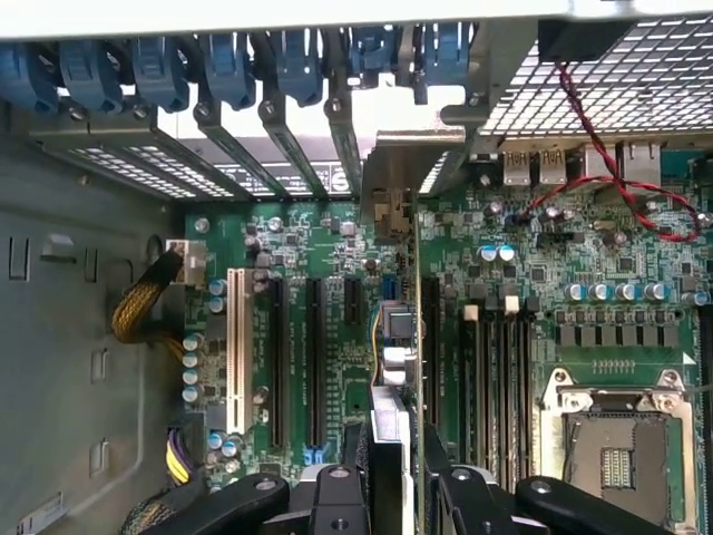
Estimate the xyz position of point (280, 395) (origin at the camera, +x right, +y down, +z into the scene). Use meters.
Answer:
(-0.041, 0.066, 0.236)

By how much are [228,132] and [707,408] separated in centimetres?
26.2

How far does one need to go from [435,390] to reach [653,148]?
15.7 centimetres

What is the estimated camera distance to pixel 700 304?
22.0 cm

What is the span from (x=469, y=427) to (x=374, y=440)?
0.397 ft

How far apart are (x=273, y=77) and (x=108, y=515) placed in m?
0.193

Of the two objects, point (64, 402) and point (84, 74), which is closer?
point (84, 74)

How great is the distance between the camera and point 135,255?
21.3 cm

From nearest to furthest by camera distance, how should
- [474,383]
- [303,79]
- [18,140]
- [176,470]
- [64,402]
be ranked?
[303,79], [18,140], [64,402], [176,470], [474,383]

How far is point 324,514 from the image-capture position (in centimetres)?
8.7

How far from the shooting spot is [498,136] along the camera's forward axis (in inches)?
7.91

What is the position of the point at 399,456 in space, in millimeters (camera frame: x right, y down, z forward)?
(13, 53, 125)

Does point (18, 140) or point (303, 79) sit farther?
point (18, 140)

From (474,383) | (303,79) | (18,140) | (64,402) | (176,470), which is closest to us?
(303,79)

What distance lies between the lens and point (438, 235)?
23.8cm

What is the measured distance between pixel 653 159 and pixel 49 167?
0.834 ft

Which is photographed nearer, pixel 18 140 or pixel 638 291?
pixel 18 140

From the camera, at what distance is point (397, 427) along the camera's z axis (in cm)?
13.2

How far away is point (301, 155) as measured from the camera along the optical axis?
0.166 meters

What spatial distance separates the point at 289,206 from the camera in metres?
0.244

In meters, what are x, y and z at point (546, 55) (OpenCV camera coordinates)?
(0.048, -0.054, 0.109)

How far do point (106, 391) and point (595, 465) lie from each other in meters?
0.241

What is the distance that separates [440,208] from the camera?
0.239m
